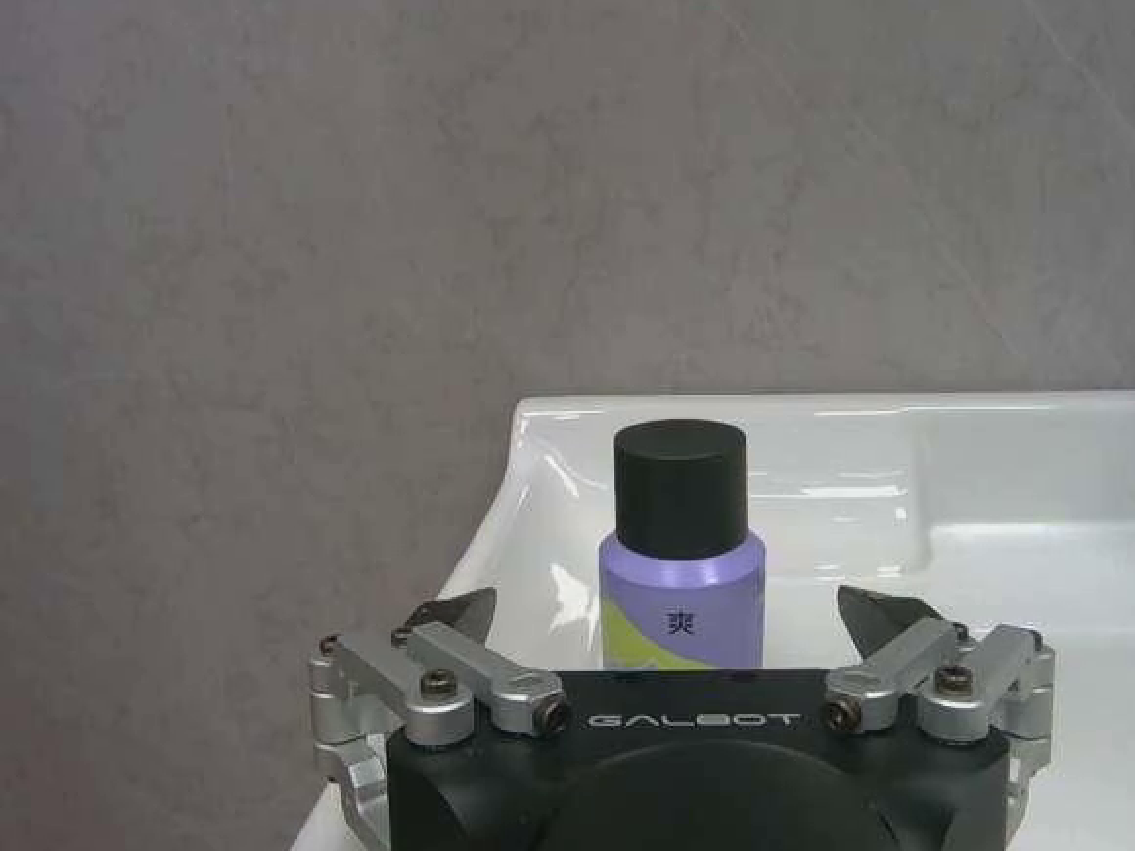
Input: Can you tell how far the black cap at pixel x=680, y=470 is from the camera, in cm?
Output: 18.8
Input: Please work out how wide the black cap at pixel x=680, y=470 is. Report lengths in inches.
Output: 1.3
